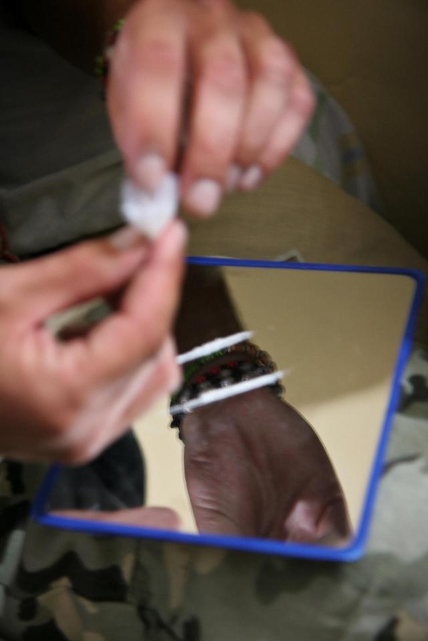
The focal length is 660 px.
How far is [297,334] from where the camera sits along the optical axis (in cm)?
50

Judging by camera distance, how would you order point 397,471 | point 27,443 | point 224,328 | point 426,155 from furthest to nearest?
1. point 426,155
2. point 224,328
3. point 397,471
4. point 27,443

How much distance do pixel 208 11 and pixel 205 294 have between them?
9.4 inches

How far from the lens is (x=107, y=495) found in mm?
435

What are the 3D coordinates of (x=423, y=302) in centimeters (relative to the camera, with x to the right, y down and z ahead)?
(16, -1, 51)

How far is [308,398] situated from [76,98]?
0.31 m

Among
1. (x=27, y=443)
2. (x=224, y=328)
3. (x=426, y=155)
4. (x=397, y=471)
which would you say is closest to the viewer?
(x=27, y=443)

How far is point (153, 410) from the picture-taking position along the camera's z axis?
46 centimetres

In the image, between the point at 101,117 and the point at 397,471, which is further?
the point at 101,117

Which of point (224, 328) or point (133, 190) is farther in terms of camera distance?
point (224, 328)

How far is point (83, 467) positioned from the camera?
0.45m

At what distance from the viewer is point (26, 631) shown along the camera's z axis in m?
0.41

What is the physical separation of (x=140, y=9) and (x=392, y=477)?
294 mm

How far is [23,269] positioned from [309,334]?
0.89 ft

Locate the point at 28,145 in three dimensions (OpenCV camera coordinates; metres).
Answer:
(-0.15, -0.14, 0.52)

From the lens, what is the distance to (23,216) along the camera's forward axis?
510 millimetres

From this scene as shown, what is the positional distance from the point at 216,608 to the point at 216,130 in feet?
0.89

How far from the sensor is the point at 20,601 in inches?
16.1

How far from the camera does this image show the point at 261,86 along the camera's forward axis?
28 centimetres

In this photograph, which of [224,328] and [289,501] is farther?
[224,328]

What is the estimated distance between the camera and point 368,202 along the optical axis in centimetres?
69

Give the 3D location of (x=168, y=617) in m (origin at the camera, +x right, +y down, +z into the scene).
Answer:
(-0.03, 0.18, 0.39)

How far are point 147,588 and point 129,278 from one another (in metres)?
0.21
